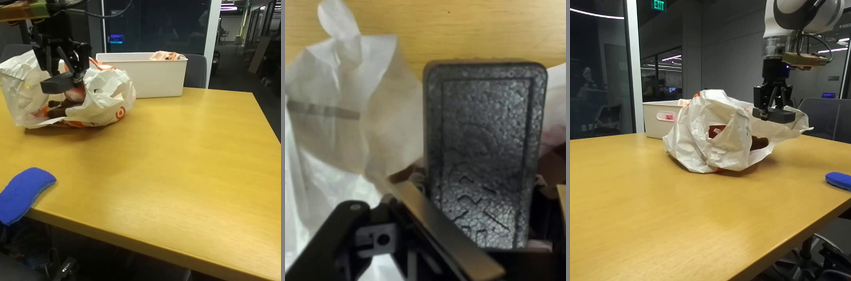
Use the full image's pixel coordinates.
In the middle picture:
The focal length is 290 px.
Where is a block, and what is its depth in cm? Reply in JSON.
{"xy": [485, 138], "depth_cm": 12.9}
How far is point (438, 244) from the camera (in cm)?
8.8
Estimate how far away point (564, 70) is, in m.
0.27
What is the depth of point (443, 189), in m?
0.13
